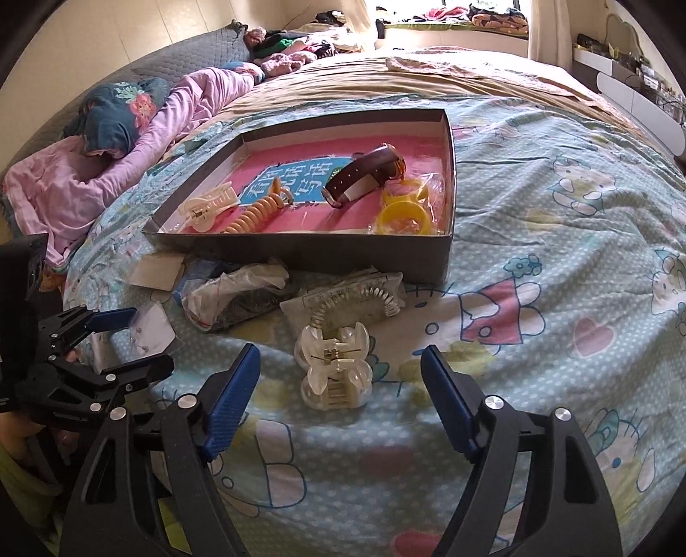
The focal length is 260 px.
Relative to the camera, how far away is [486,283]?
0.14 m

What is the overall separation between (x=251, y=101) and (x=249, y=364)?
0.99m

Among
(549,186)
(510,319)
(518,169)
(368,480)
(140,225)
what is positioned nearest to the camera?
(368,480)

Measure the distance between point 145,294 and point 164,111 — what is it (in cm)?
80.1

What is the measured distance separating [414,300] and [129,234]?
42.7 centimetres

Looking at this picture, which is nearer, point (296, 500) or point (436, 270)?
point (296, 500)

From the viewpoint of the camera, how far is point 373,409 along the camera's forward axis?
11.7 centimetres

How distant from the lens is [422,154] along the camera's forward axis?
0.806ft

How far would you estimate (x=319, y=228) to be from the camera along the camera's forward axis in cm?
20.7

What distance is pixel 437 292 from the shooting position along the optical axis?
152 mm

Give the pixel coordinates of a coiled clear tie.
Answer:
(354, 297)

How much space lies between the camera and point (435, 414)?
10.7 cm

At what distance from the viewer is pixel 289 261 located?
0.17 meters

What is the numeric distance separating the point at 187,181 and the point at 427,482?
1.233 feet

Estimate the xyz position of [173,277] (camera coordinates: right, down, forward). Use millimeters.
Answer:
(-154, -4, 208)

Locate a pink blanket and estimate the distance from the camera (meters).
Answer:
(129, 163), 0.491 meters

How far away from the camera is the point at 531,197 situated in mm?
174

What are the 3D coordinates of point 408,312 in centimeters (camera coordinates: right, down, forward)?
(3.9, 1.8, 14.7)

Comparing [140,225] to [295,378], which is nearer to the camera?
[295,378]
